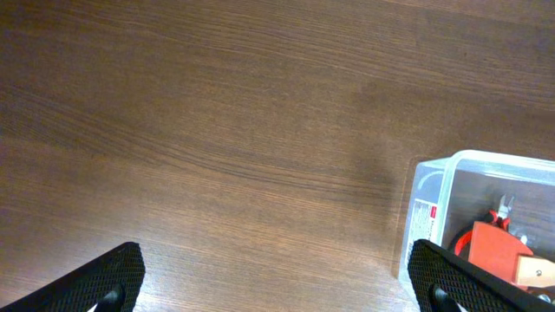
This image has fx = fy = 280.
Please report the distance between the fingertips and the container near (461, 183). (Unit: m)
about 0.359 meters
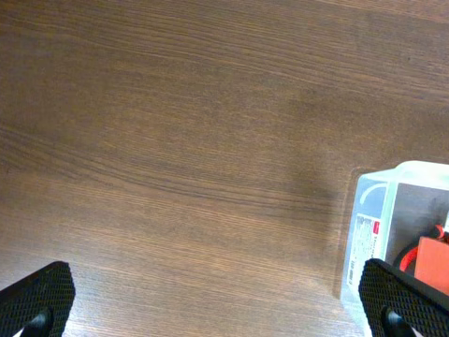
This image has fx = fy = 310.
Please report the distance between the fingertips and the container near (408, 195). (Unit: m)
about 0.358 meters
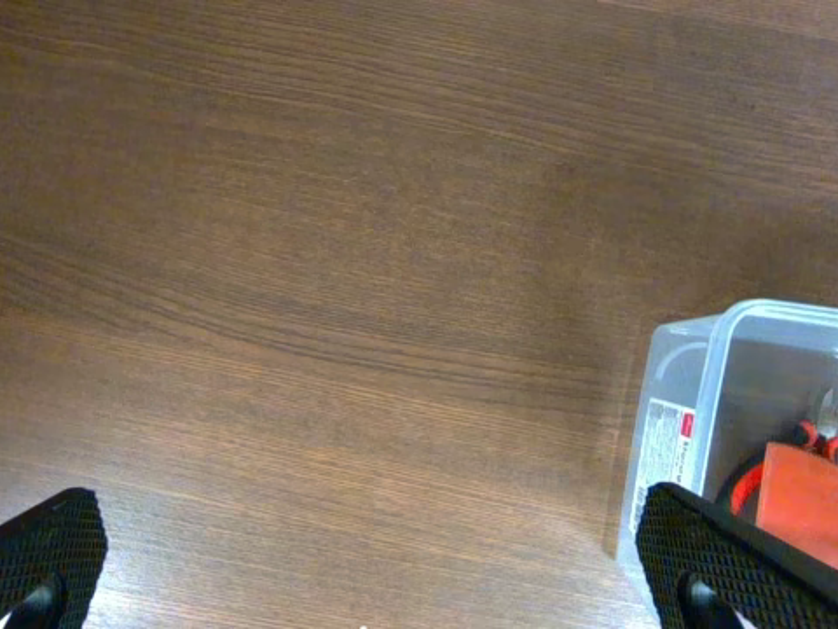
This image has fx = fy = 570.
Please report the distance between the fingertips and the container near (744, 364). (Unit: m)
about 0.359 meters
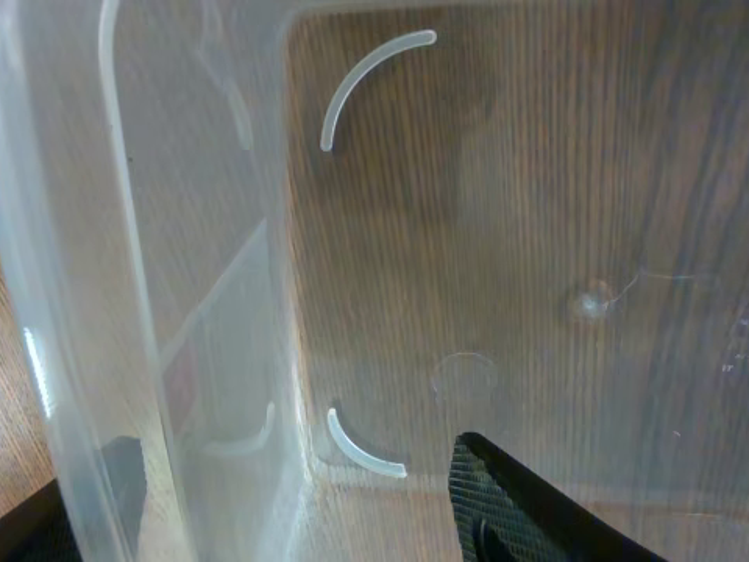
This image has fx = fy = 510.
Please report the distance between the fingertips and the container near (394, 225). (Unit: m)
about 0.076 meters
